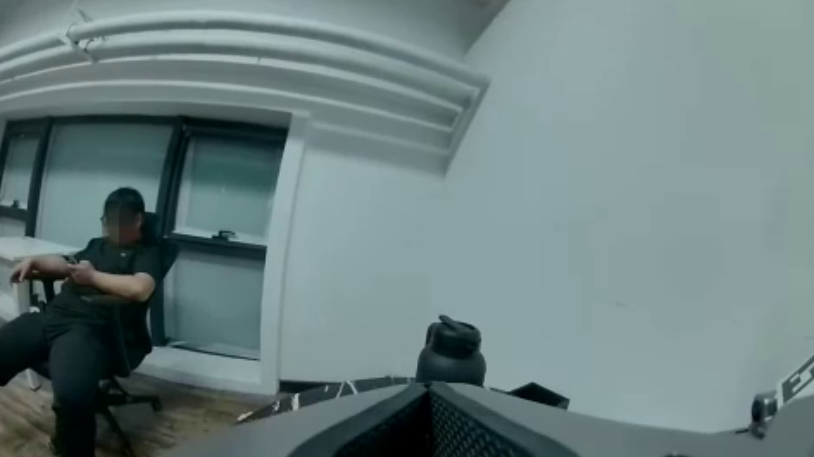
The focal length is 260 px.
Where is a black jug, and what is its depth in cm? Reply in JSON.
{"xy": [450, 356], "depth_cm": 45.6}
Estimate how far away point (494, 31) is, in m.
1.199
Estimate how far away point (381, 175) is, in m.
1.555
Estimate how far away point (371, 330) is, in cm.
162.5
